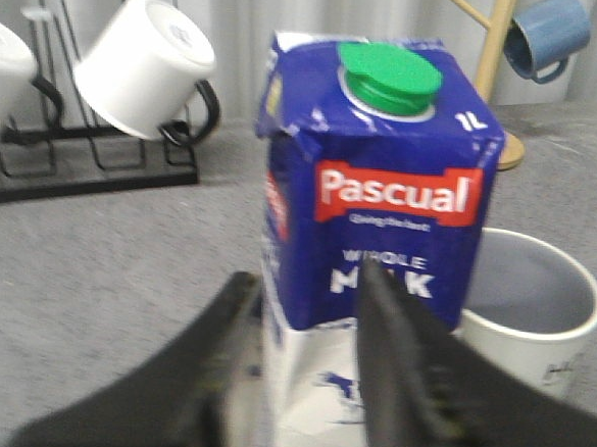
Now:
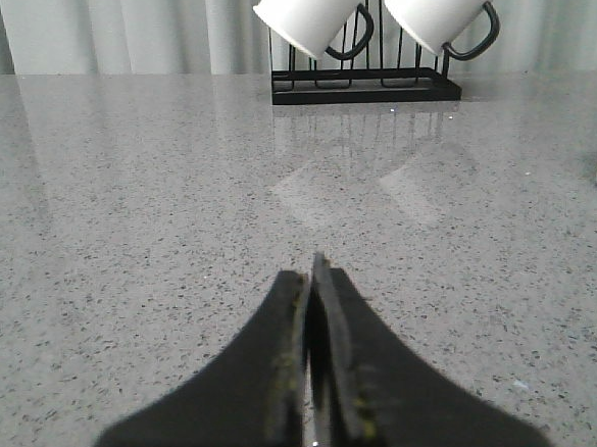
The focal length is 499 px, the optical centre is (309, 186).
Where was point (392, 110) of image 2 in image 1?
[100, 213]
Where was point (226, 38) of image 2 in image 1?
out of view
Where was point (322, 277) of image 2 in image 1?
on the gripper
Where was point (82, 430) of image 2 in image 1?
out of view
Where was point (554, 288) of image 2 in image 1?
out of view
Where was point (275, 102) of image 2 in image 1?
out of view
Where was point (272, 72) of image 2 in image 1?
out of view
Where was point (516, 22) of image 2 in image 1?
hidden
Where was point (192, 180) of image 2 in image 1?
out of view
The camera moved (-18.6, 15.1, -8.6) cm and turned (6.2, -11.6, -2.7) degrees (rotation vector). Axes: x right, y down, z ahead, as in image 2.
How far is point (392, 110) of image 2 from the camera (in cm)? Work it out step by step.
Same point in image 1: (100, 213)
Lens distortion: small
With the camera's turn undone = (100, 213) rotated by (-6.2, 11.6, 2.7) degrees = (207, 257)
Disparity in x = 207 - 392 = -185 px
Pixels from centre = 207 - 309 = -102 px
Depth = (focal length * move right - pixels from centre * move ahead) / disparity = (499 * (-18.6) - (-102) * (-8.6)) / (-185) = (-9281.4 - 877.2) / (-185) = -10158.6 / (-185) = 54.9 cm
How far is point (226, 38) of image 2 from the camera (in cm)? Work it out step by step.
Same point in image 1: out of view, so can't triangulate
Depth by eye ~ 71.9 cm
